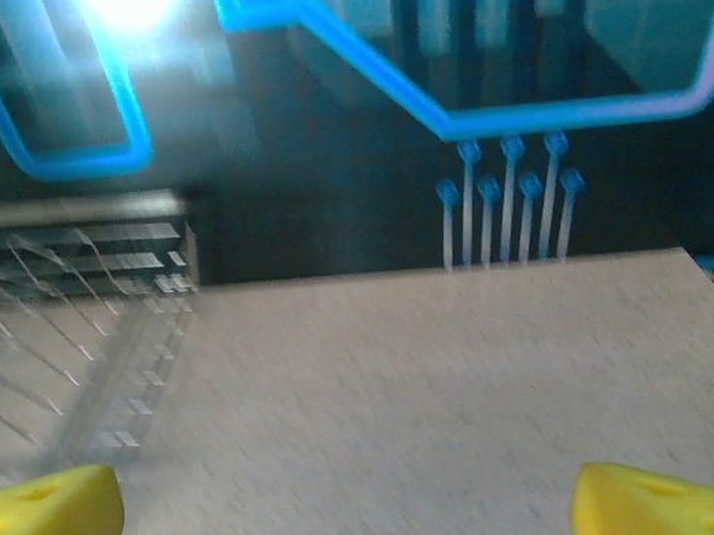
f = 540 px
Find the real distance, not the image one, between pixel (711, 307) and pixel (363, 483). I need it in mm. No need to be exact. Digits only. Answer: 336
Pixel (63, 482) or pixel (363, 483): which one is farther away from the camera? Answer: pixel (363, 483)
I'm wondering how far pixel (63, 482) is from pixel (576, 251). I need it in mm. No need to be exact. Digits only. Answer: 526
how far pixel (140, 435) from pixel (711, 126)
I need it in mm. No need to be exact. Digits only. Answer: 530
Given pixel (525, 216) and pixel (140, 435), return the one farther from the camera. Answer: pixel (525, 216)
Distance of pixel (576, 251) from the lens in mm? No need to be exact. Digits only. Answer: 534
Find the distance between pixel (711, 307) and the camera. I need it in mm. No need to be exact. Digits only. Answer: 465
